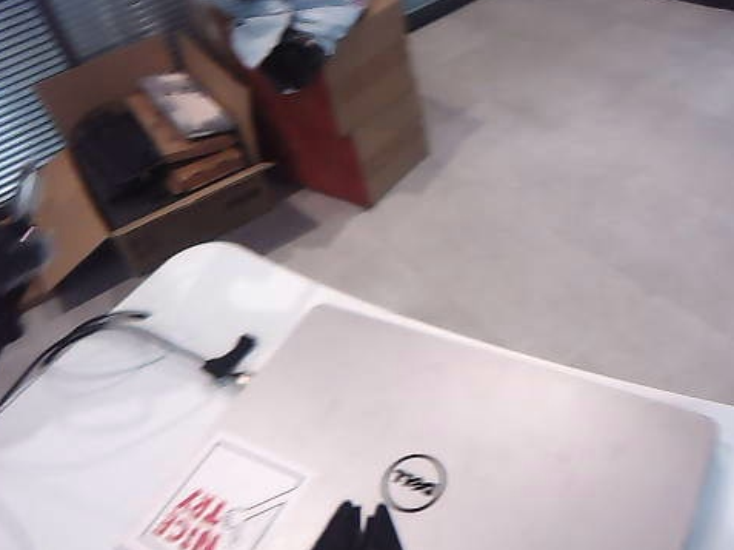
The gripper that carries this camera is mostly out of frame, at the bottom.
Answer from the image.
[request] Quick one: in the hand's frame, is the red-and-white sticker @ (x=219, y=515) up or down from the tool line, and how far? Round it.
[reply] down by 29 centimeters
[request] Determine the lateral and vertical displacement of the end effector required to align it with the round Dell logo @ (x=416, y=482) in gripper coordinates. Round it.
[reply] left by 1 centimeter; down by 27 centimeters
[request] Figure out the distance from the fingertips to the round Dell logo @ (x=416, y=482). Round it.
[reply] 36 centimeters
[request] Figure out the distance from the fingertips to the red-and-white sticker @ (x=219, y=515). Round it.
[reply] 40 centimeters
